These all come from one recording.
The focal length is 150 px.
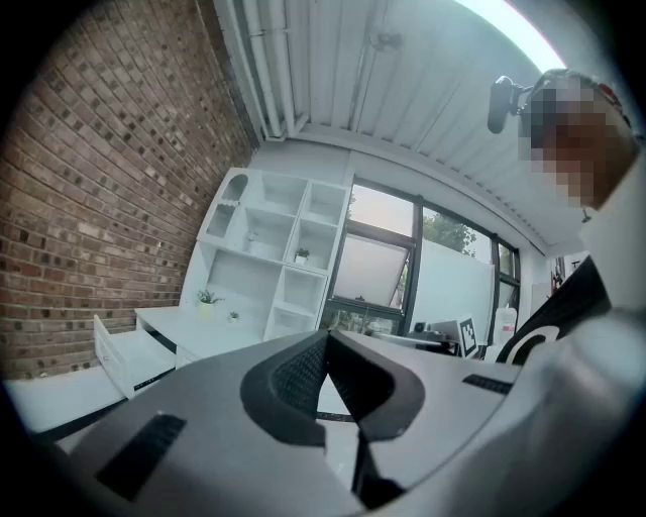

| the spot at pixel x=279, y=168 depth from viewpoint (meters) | 1.45 |
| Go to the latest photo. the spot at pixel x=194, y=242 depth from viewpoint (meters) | 1.01 |
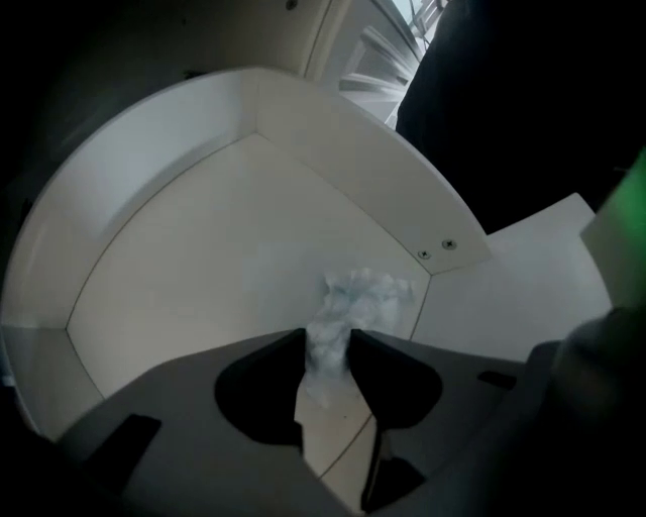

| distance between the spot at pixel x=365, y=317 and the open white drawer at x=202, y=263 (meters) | 0.13 |
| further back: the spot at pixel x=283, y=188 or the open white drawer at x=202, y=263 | spot at pixel x=283, y=188 |
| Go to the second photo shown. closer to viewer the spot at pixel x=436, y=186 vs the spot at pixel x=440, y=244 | spot at pixel x=436, y=186 |
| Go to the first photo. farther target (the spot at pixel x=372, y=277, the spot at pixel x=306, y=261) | spot at pixel x=372, y=277 |
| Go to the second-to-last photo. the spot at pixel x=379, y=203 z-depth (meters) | 1.76 |
